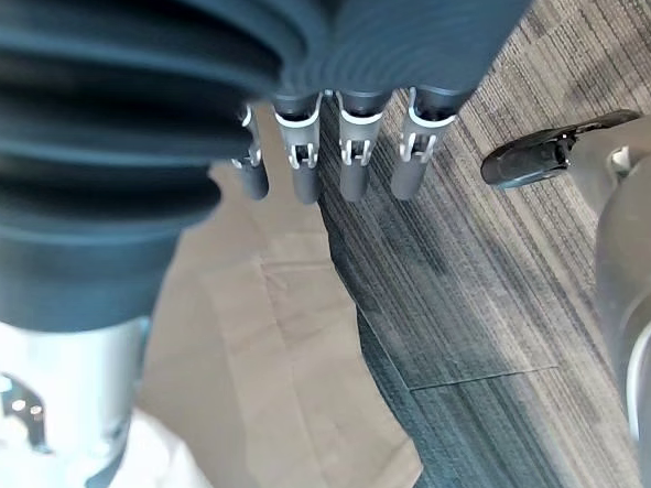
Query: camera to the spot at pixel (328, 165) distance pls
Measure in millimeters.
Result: 690 mm.
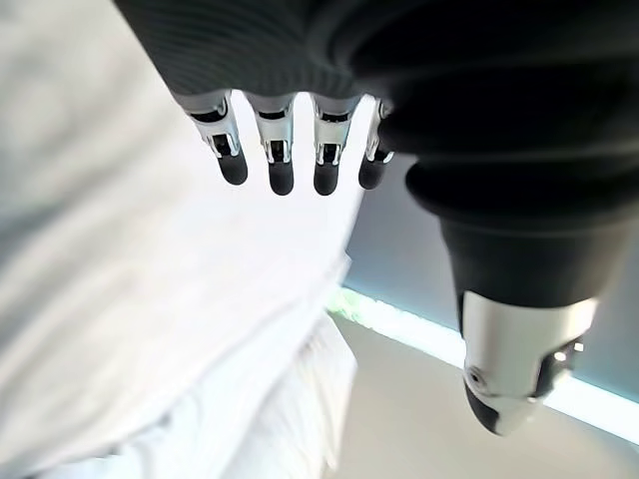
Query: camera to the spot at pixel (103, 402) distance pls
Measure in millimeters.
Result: 326 mm.
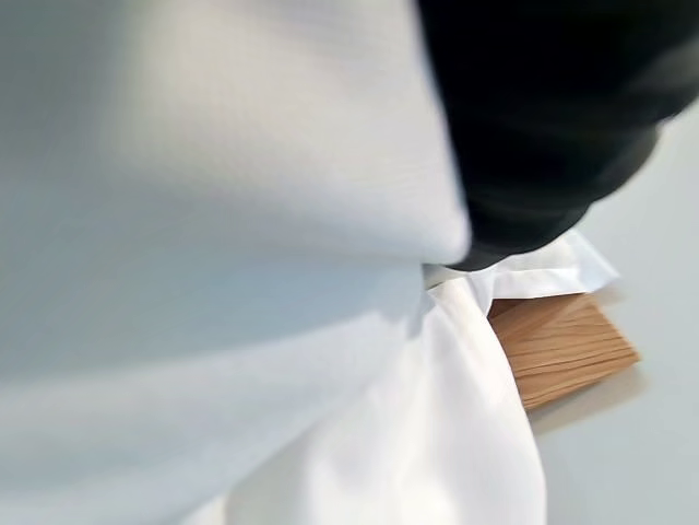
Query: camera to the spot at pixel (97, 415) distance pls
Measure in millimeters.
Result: 91 mm.
